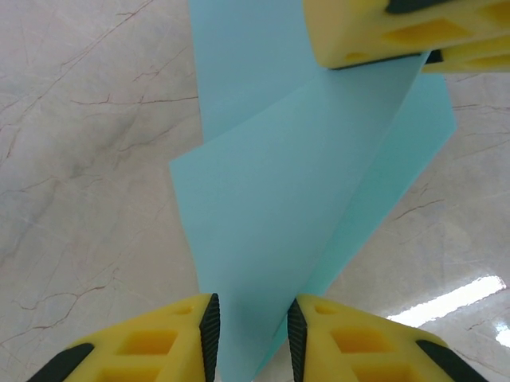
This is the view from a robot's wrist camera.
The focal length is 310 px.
wrist view, fingers at the plain turquoise-cyan paper located at (237, 191), up or down?
up
What is the forward (approach-axis) distance from the jaw tips to the plain turquoise-cyan paper located at (237, 191)? A rough figure will do.
0.04 m
